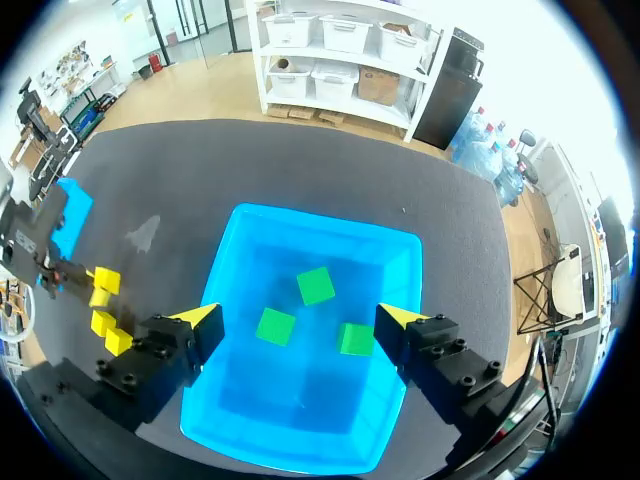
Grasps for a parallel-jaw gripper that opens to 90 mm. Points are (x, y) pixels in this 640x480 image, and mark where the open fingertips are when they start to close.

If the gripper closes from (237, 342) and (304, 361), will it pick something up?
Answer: No

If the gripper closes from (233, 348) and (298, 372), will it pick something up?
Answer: No

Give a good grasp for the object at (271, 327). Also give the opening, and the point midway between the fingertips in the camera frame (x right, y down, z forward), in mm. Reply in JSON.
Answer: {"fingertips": [[255, 317], [303, 335]], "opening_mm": 51, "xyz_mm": [-28, 91, 191]}

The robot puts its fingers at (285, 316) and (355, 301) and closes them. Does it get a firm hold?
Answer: No

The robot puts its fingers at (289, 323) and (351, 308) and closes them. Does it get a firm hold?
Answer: No

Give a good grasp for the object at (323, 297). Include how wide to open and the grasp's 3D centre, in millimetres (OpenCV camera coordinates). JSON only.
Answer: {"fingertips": [[290, 296], [338, 281]], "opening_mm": 51, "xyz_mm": [8, 56, 207]}

